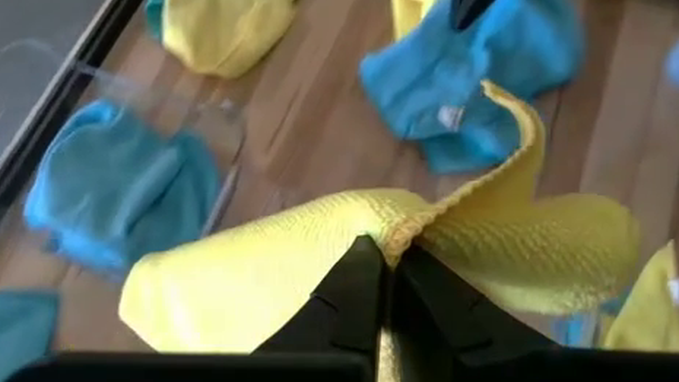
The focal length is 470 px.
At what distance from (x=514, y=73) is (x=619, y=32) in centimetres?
15.7

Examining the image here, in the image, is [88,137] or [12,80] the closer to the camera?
[88,137]

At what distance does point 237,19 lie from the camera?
0.54 m

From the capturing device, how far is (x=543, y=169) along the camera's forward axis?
1.553ft

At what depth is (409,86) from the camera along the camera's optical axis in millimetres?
476

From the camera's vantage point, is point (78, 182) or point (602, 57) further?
point (602, 57)

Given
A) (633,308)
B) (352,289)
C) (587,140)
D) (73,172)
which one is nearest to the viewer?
(352,289)

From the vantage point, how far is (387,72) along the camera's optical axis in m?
0.47

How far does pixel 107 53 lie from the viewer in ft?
1.79

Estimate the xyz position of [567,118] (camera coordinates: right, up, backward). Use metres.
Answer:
(0.239, 0.076, -0.489)

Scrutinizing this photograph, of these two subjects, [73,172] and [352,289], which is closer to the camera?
[352,289]

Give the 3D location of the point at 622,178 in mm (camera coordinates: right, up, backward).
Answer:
(283, 13, -467)

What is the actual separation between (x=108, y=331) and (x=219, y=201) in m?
0.16

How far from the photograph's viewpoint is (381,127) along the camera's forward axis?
498mm

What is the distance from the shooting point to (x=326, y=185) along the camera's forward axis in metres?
0.48

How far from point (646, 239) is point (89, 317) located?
53.6 cm

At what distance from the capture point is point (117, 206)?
422mm

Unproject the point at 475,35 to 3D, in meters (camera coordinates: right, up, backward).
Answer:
(0.135, 0.154, -0.463)

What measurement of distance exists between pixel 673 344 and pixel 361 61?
0.39m

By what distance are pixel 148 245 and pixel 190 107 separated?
17.2 centimetres

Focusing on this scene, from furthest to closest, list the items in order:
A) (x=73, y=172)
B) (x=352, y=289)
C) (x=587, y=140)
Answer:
(x=587, y=140), (x=73, y=172), (x=352, y=289)

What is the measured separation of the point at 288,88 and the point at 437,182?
0.629 ft

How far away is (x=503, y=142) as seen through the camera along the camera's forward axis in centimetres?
45.4
